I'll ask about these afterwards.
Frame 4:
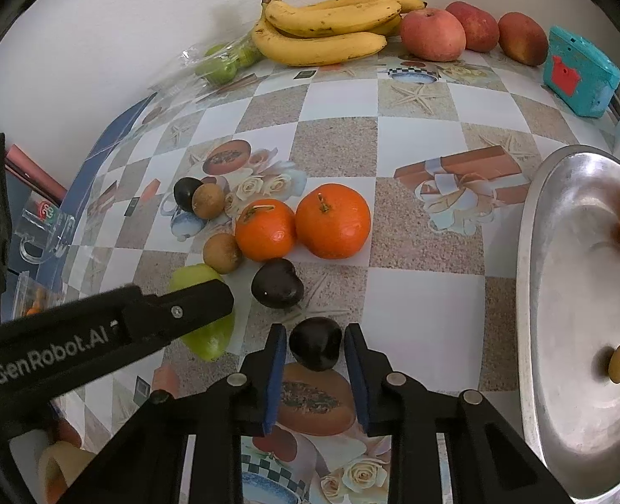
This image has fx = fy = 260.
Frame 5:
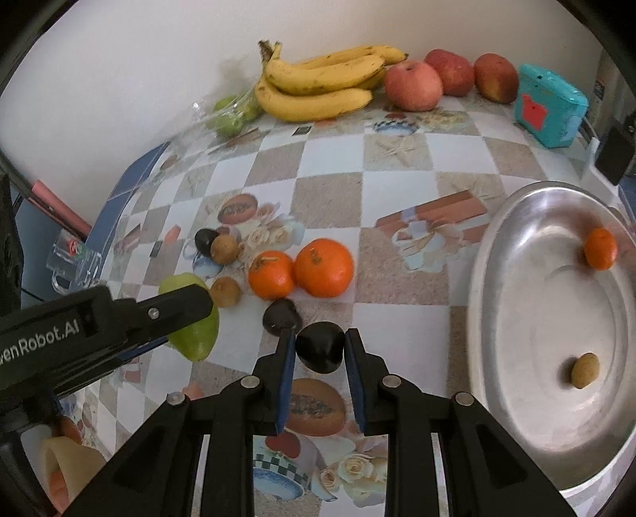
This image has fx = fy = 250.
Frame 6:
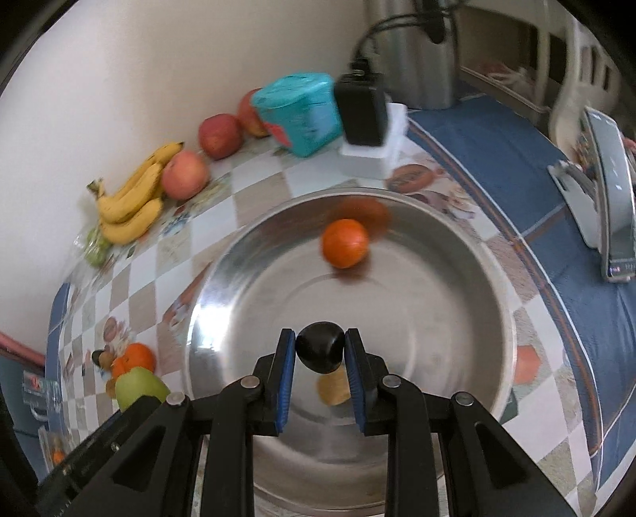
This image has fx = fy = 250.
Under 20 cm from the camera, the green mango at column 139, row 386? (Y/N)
Y

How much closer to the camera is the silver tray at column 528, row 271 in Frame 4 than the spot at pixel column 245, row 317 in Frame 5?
10.6 cm

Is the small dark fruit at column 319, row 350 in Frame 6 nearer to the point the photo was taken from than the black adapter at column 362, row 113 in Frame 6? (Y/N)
Y

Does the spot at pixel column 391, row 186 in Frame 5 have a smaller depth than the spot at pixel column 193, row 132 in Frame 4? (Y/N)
Y

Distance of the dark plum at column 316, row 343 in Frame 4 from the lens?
11.1 cm

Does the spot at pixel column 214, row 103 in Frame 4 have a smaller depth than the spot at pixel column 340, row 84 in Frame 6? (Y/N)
N

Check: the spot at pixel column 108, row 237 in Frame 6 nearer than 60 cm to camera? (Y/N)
Y

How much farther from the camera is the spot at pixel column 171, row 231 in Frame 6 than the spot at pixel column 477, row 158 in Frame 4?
14.8 cm

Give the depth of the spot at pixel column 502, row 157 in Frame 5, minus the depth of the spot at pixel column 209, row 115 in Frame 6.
-15.9 cm

